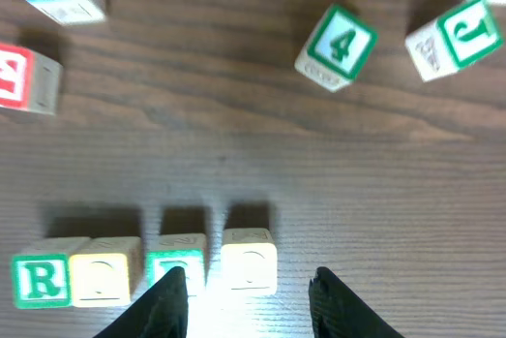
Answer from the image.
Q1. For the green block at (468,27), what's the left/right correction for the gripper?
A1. 12 cm to the right

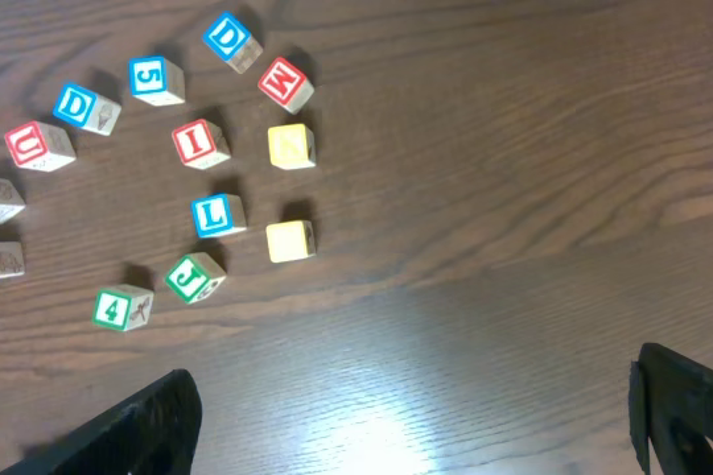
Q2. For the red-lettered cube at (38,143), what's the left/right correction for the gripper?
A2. 31 cm to the left

